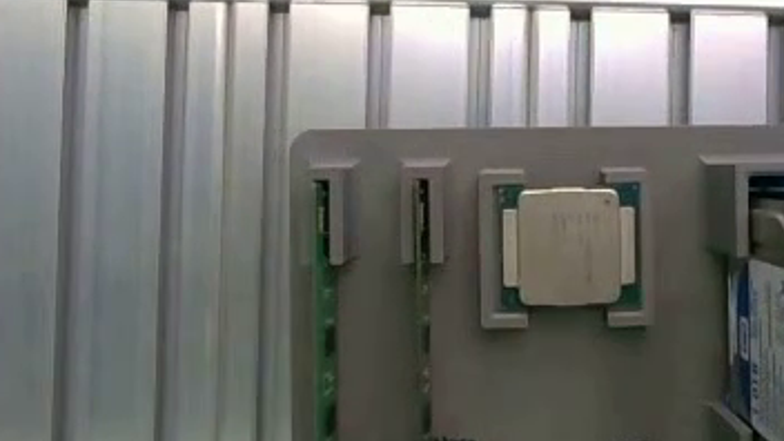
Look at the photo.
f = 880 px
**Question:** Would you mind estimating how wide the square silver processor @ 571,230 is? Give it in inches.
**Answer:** My estimate is 1.5 inches.

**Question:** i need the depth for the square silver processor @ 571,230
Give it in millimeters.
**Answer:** 326 millimeters or so.

